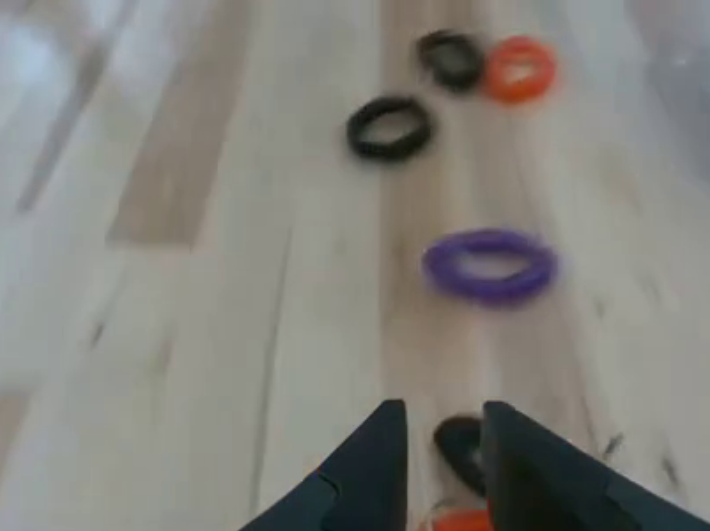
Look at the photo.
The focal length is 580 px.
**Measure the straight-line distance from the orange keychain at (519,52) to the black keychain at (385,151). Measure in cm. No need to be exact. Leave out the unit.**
12

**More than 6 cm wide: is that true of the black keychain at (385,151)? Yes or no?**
No.

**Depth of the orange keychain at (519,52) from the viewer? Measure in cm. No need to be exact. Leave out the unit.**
36

